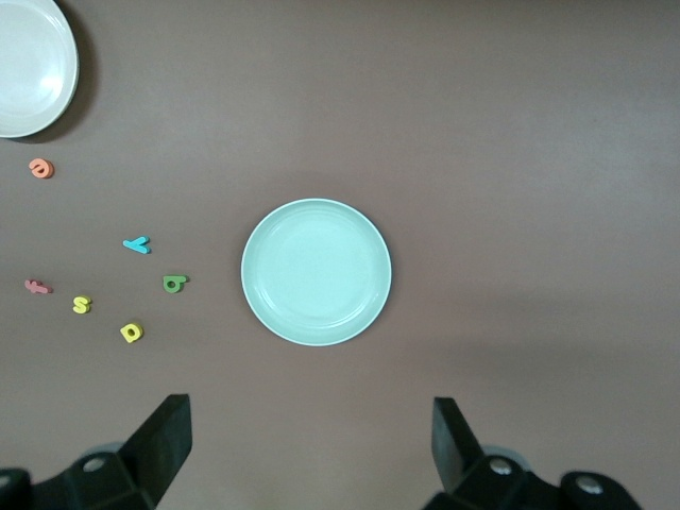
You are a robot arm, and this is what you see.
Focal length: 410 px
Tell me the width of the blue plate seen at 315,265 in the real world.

about 7.7 in

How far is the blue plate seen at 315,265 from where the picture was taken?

about 22.0 in

